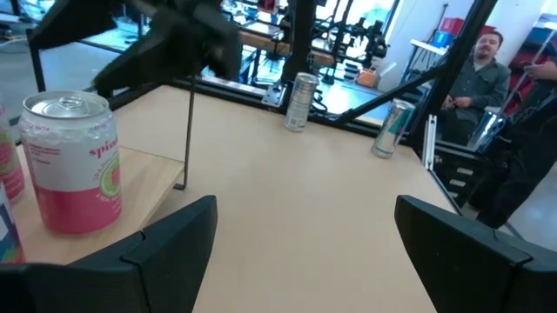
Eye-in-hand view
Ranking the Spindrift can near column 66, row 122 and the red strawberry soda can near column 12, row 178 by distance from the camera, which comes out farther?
red strawberry soda can
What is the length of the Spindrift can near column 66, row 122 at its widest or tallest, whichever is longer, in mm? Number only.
127
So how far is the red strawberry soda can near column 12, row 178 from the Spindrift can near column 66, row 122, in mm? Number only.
115
